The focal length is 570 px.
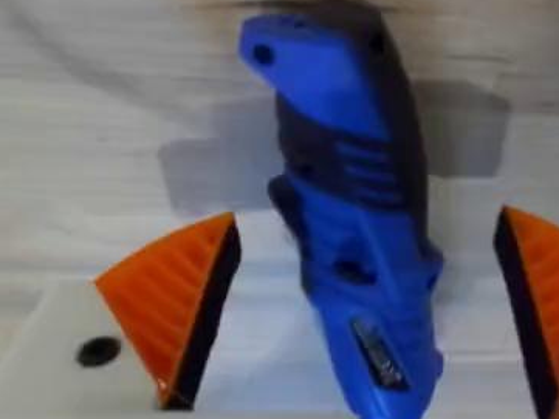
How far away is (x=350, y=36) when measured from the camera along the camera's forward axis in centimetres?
16.6

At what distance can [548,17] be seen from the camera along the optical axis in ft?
0.633

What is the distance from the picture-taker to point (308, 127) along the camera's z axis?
0.182 meters

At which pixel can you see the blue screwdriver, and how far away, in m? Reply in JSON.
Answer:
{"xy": [352, 226], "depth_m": 0.198}

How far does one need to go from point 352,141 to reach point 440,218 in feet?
0.272

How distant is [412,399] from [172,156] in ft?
0.480

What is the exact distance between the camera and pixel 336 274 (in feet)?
0.692

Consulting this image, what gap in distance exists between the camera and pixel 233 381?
0.304 m

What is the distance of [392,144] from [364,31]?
37 mm

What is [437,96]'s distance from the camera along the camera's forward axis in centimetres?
21.1

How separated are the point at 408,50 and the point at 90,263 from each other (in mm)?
163

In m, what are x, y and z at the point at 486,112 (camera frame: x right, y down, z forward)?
(0.081, -0.038, 0.214)

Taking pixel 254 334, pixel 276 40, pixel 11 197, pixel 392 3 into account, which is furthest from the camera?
pixel 254 334

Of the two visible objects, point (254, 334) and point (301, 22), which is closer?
point (301, 22)

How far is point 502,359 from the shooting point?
29.5 cm

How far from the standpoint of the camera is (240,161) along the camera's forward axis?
0.229m

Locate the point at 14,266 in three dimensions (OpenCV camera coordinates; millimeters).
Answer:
(-113, 25, 261)

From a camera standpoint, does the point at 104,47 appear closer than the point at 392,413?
Yes
